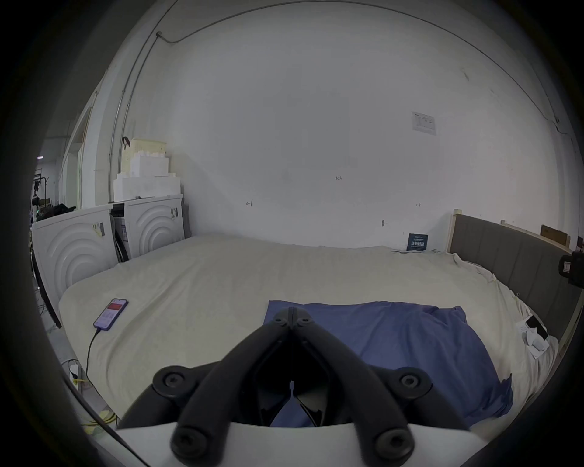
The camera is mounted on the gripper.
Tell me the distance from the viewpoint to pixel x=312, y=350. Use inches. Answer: 2.7
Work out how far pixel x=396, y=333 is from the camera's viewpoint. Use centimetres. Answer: 36.7
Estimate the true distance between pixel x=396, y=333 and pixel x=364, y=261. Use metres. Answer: 0.521
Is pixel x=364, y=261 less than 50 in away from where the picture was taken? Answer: Yes.
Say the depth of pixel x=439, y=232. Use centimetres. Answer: 102.4
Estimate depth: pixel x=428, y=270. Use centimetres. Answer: 69.8
